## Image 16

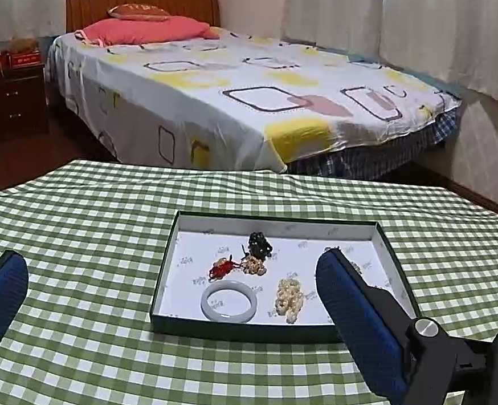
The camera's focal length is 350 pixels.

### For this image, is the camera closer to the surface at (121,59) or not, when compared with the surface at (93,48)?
yes

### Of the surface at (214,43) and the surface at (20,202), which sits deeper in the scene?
the surface at (214,43)

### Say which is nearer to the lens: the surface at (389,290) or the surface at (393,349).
the surface at (393,349)

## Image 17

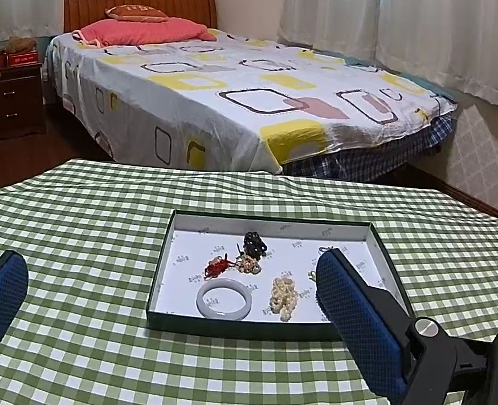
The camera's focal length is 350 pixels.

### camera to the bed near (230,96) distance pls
approx. 1.00 meters

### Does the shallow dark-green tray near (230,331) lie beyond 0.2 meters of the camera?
yes

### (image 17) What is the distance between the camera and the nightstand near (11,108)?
approx. 1.75 meters

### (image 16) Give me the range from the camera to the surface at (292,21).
approx. 2.18 meters

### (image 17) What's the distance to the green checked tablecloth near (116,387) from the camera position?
approx. 0.31 meters

